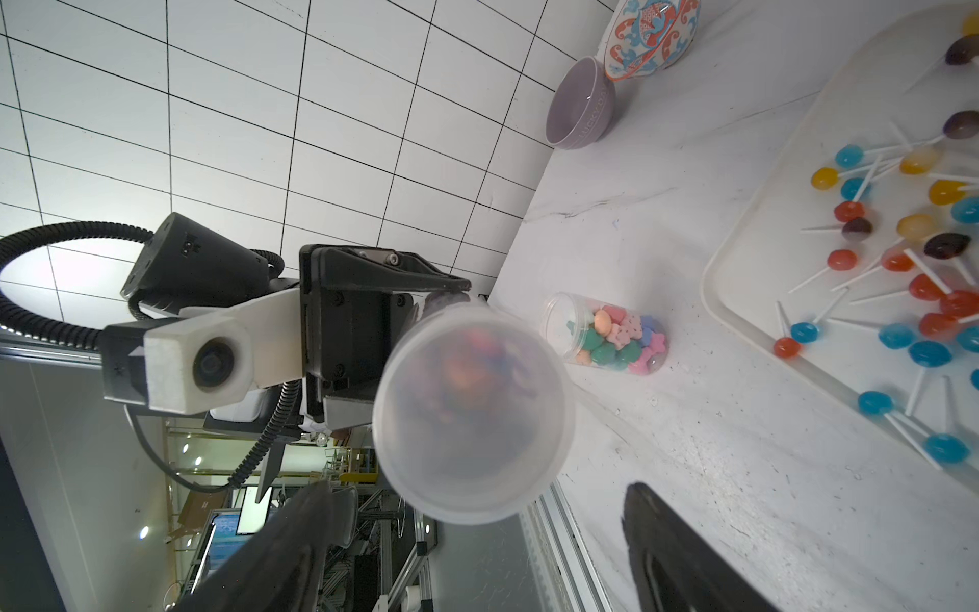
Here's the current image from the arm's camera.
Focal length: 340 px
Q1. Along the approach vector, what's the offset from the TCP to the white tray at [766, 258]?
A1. Estimated 0.207 m.

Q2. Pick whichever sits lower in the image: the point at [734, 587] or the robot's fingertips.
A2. The point at [734, 587] is lower in the image.

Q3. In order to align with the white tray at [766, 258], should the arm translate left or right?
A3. The white tray at [766, 258]? right.

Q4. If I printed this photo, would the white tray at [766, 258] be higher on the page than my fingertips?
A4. Yes.

